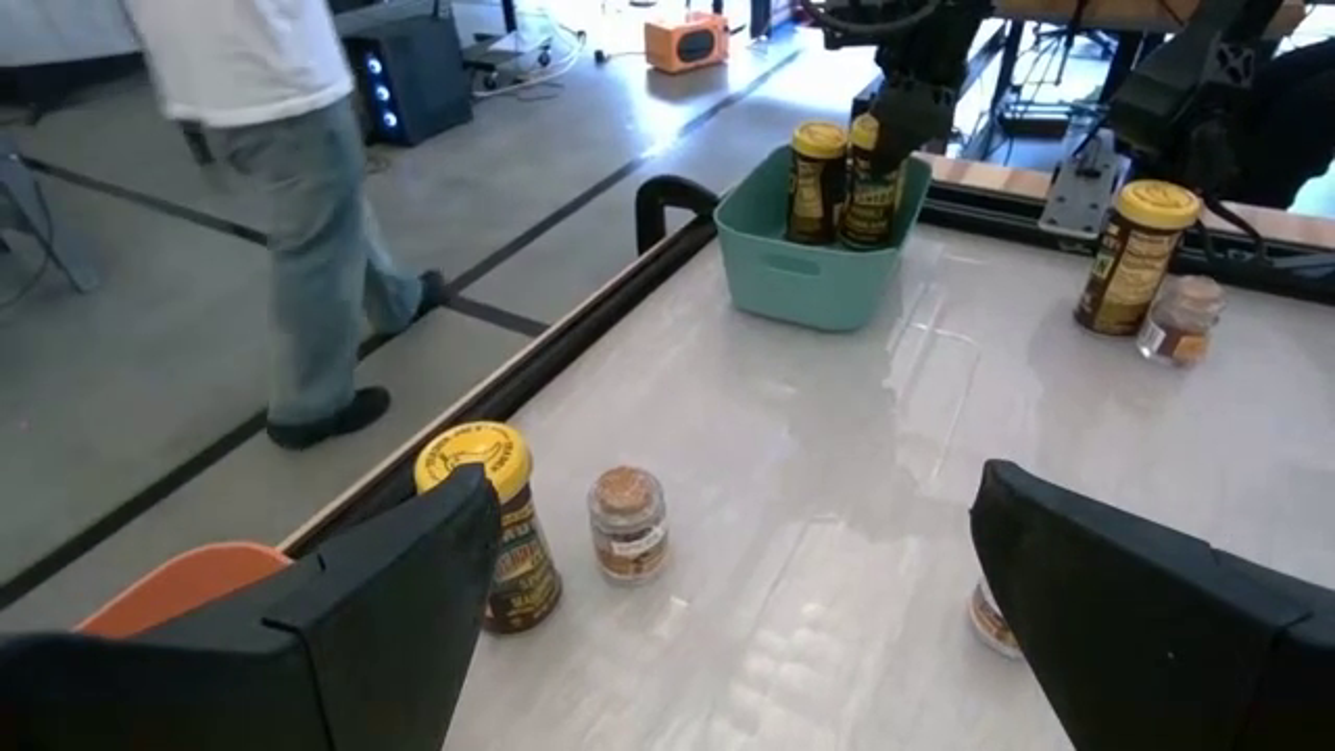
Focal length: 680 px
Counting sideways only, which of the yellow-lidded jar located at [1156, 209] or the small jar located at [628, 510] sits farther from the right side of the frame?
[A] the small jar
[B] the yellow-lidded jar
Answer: A
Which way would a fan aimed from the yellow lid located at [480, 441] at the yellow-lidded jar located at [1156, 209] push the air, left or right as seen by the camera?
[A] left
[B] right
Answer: B
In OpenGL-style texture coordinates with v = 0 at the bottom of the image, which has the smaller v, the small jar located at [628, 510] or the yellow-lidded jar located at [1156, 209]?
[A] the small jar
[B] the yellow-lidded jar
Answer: A
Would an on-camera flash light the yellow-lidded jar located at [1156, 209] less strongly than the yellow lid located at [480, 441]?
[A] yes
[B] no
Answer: A
